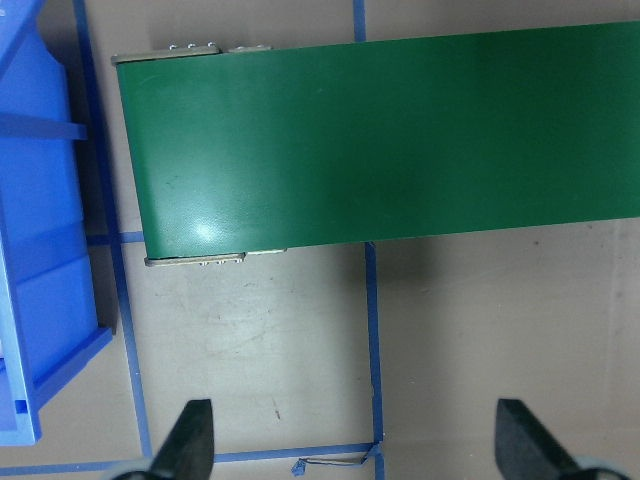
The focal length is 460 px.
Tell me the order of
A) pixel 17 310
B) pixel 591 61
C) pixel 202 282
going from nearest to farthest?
pixel 17 310
pixel 591 61
pixel 202 282

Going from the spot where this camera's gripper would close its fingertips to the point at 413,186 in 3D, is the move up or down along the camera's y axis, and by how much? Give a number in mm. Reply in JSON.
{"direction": "up", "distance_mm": 101}

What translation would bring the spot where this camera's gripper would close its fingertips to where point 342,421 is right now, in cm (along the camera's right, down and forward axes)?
(0.8, 12.8, 31.7)

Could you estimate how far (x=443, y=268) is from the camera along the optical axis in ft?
1.473

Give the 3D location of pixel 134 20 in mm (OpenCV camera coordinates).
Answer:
(-162, -191, 399)

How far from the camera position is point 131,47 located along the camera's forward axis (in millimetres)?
403

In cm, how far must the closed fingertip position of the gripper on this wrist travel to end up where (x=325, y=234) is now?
21.6

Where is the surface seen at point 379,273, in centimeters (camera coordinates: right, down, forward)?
(5.5, 3.1, 44.8)

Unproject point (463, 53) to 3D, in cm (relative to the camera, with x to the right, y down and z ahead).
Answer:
(10.5, -14.0, 34.4)

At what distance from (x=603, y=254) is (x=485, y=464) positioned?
249 millimetres

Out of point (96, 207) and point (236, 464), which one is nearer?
point (96, 207)

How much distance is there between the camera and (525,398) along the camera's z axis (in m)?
0.477

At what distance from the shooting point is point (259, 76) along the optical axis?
0.344 meters

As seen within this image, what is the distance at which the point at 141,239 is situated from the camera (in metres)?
0.435

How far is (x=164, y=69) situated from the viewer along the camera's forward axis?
0.341 meters

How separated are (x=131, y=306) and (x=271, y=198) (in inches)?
7.67

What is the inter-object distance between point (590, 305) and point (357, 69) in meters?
0.328

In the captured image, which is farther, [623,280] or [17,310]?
[623,280]

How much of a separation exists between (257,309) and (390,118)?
8.69 inches

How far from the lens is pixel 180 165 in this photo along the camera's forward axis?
1.166 ft

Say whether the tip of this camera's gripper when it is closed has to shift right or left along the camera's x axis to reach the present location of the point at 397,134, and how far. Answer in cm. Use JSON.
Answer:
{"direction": "right", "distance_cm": 4.5}

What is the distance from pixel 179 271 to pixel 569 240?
375 millimetres

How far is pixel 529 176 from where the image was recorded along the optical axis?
36.2cm

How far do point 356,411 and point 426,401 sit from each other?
0.238 ft

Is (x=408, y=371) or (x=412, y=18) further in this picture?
(x=408, y=371)

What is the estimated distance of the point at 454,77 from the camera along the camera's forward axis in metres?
0.348

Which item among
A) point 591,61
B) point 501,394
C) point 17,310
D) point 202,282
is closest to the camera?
point 17,310
